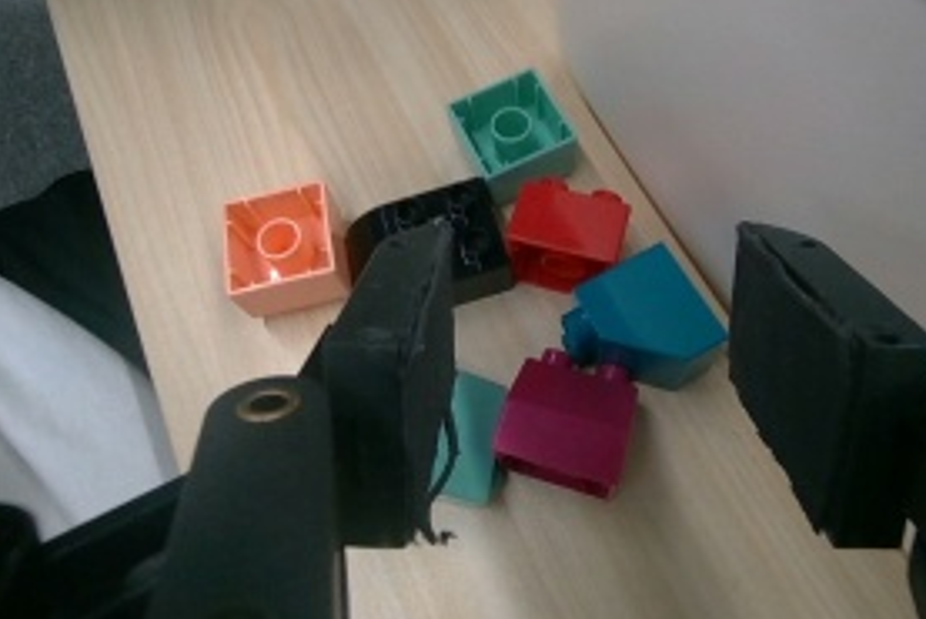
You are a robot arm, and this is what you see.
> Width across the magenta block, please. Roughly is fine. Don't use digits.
three centimetres
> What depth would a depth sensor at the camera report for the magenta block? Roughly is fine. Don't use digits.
eighteen centimetres
